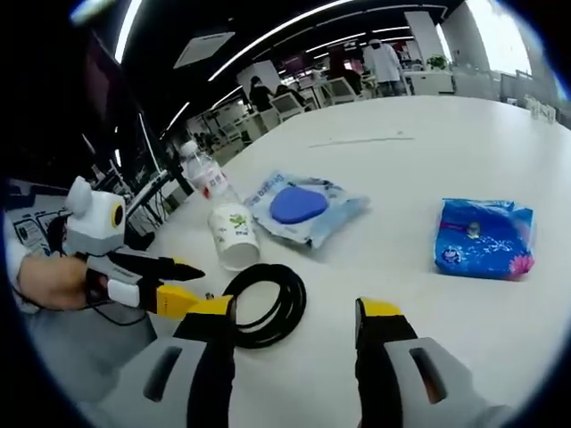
> The surface at (408, 290) is how far from the camera, in centimetres?
13.9 cm.
> The surface at (214, 164) vs the surface at (414, 273), which is nearer the lens?
The surface at (414, 273).
> Need depth of the surface at (202, 130) from the camera. Use centimetres.
480.1 cm.
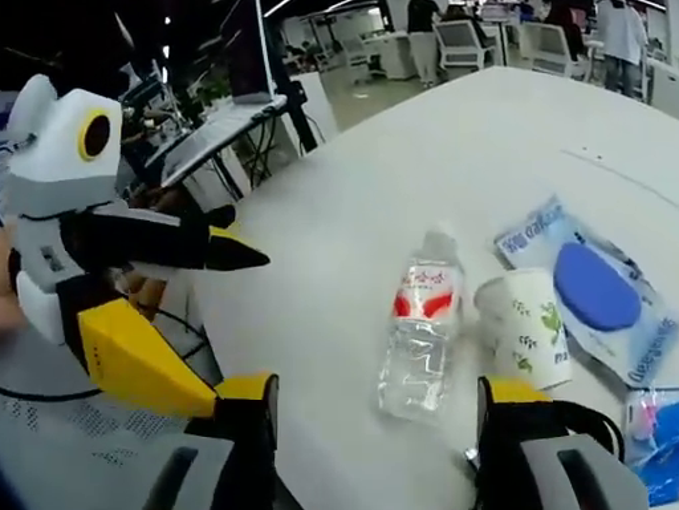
> The surface at (195, 316) is how far from the camera, in centimetres?
36.9 cm.
> The surface at (467, 191) vs the surface at (410, 489), which is nearer the lens?
The surface at (410, 489).
> Need depth of the surface at (394, 397) from the camera. Use centimetres.
17.2 cm.
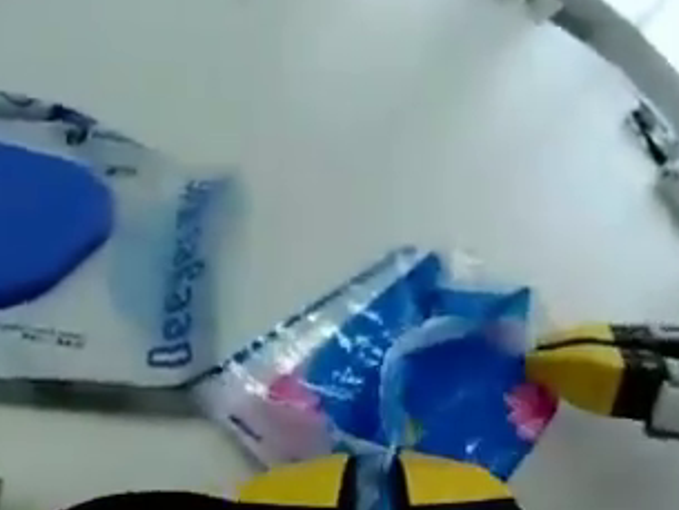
> The surface at (653, 54) is how far from the camera, in centimetres?
181.2 cm.
> The surface at (141, 192) vs the surface at (128, 303), which is nearer the lens?
The surface at (128, 303).
> Need depth of the surface at (70, 150) from the camera. Use centimetres.
17.8 cm.
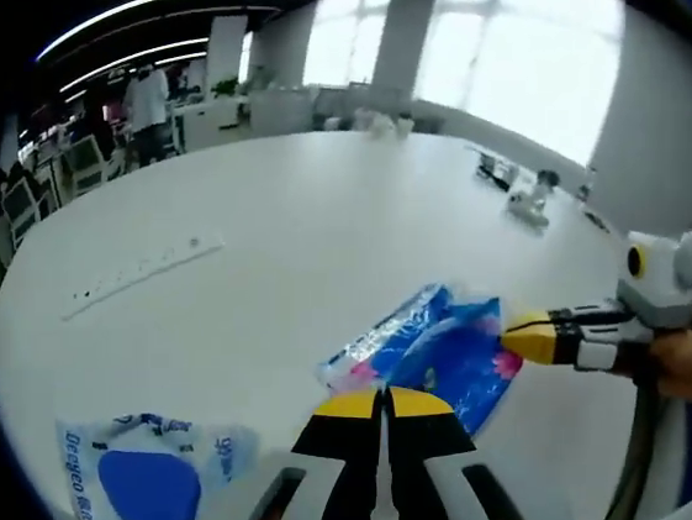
> The surface at (379, 132) is how far from the camera, in centimetres?
99.8 cm.
> The surface at (204, 305) vs the surface at (238, 195), which is nearer the lens?
The surface at (204, 305).
> Need depth of the surface at (537, 473) from the camera. Use centimetres.
12.5 cm.
